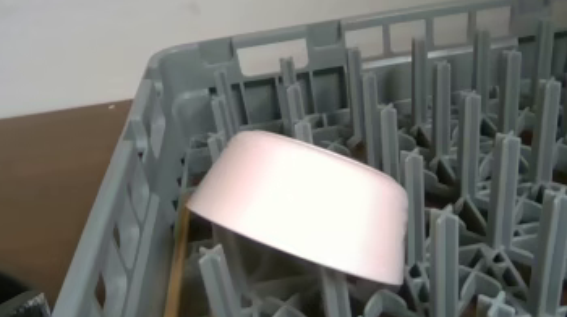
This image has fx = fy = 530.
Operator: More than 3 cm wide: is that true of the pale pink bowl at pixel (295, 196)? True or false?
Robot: True
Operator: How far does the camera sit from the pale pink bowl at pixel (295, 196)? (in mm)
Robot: 236
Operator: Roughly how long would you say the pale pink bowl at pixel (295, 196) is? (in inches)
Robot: 3.9
